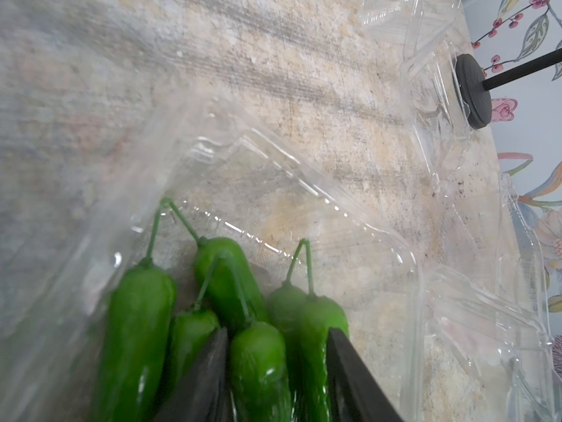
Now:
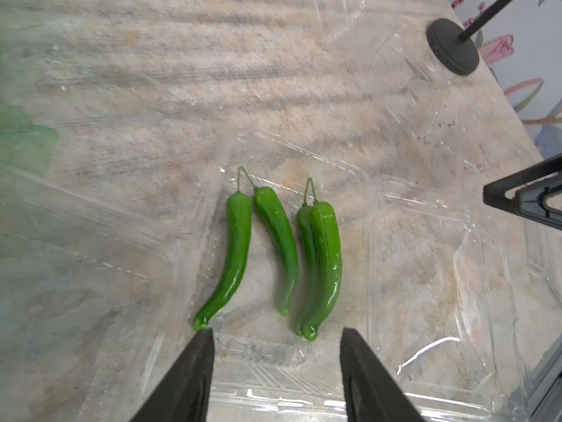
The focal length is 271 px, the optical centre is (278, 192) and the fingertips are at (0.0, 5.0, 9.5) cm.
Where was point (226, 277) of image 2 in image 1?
out of view
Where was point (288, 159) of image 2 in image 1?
[281, 191]
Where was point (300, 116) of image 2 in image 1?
[311, 120]
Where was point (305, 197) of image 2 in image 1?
[293, 263]
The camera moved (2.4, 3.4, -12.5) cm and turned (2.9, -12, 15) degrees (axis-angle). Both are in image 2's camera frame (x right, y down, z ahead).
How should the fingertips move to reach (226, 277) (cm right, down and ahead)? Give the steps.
Same point in image 1: out of view, so can't triangulate
Depth ≈ 20.3 cm
Right of the camera ≈ -3.9 cm
Down from the camera ≈ 5.9 cm
Offset = (right, down, depth) - fingertips = (-3.9, 5.9, 20.3) - (0.0, 5.0, 9.5) = (-3.9, 0.9, 10.8) cm
Between the fingers? no
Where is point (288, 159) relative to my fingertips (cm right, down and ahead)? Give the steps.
Same point in image 1: (281, 191)
Lens distortion: small
With the camera's turn undone = (281, 191) rotated by (-2.9, 12, -15) degrees = (340, 196)
Parallax in x = 340 - 288 = 52 px
Pixels from centre = 340 - 278 = 62 px
Depth = (focal length × move right - pixels from centre × move ahead) / parallax = (271 × 2.4 - 62 × (-12.5)) / 52 = (650.4 - (-775)) / 52 = 1425.4 / 52 = 27.4 cm
Right of the camera ≈ 1.0 cm
Down from the camera ≈ -3.1 cm
Offset = (right, down, depth) - fingertips = (1.0, -3.1, 27.4) - (0.0, 5.0, 9.5) = (1.0, -8.1, 17.9) cm
Between the fingers? no
